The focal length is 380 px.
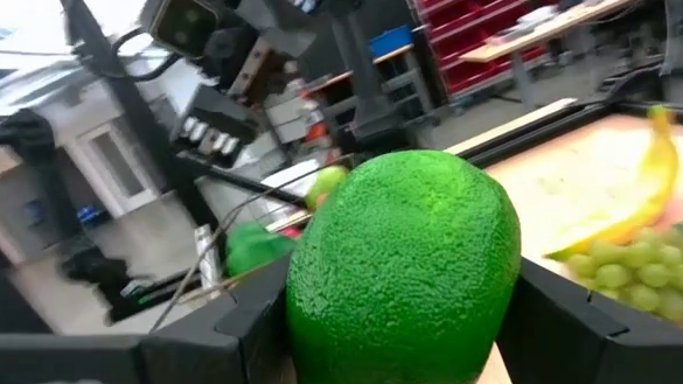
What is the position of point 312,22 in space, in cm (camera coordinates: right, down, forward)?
(-2.3, -13.2, 29.5)

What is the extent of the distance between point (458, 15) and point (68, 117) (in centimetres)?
461.6

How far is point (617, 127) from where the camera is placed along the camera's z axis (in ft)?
1.815

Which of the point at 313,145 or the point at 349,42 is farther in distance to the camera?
the point at 313,145

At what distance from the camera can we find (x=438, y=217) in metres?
0.070

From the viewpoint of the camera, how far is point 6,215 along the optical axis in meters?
4.363

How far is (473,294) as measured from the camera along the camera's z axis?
67 millimetres

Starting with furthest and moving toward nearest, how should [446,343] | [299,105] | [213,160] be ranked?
[299,105] → [213,160] → [446,343]

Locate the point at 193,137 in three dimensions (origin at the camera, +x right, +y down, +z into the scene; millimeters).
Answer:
(-123, -46, 318)

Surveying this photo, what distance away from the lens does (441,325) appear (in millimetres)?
65

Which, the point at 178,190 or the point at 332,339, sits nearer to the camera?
the point at 332,339

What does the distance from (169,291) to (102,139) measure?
4.850 m

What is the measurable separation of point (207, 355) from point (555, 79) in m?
4.303

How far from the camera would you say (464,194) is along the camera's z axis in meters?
0.073

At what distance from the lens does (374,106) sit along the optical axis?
2.025 ft

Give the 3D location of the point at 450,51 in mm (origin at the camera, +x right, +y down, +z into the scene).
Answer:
(1126, -1452, 3856)

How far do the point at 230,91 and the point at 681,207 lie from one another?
437 millimetres

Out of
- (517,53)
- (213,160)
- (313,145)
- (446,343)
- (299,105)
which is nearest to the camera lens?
(446,343)

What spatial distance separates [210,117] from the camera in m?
0.302

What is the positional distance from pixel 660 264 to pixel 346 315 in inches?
11.42

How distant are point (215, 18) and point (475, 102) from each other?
4.155m

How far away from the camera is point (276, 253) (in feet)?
1.233

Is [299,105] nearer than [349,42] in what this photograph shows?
No
